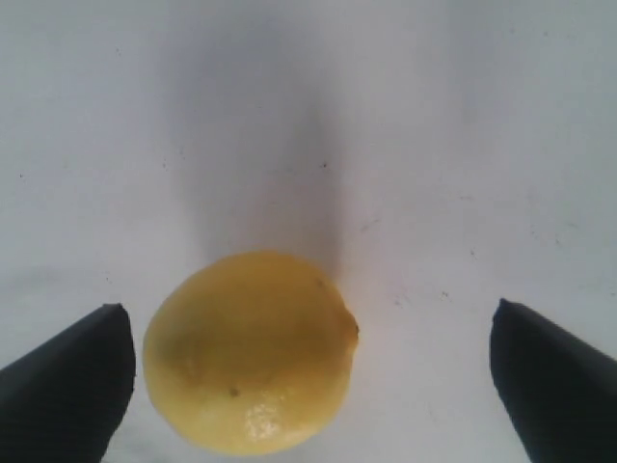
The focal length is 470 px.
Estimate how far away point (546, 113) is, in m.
0.147
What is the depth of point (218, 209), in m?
0.182
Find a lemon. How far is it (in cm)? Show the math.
Pixel: (249, 352)
Edges: (174, 428), (332, 282)
Size in pixels = sqrt((332 - 174)^2 + (428 - 282)^2) = 215 px
True size ≈ 5.9 cm
Depth = focal length * true size / size in pixels = 470 * 5.9 / 215 = 12.9 cm
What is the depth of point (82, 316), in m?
0.204
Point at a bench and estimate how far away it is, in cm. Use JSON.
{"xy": [434, 145], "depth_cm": 15.8}
